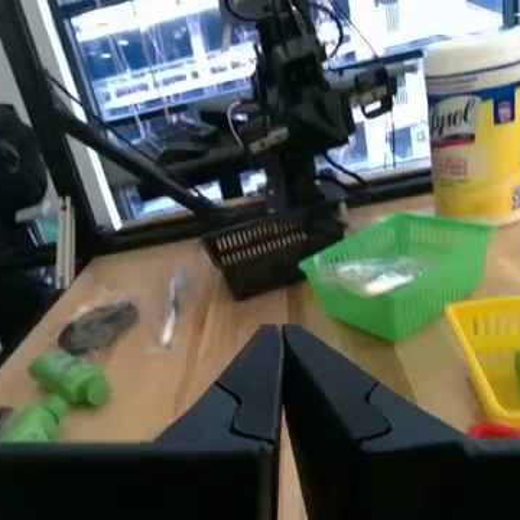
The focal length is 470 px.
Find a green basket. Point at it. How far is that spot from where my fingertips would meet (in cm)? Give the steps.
Where the fingertips would meet: pixel (287, 340), depth: about 10.9 cm
Green basket: pixel (439, 240), depth: about 46.9 cm
Ahead = object depth - fingertip depth = 46.9 - 10.9 = 36.0 cm
Right of the fingertips: about 18.8 cm
Down from the fingertips: about -3.9 cm
Total distance = sqrt(ahead^2 + right^2 + down^2) = sqrt(36.0^2 + 18.8^2 + (-3.9)^2) = 40.8 cm
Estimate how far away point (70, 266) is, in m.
0.711
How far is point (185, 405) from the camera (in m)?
0.378
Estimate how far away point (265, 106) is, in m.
0.581
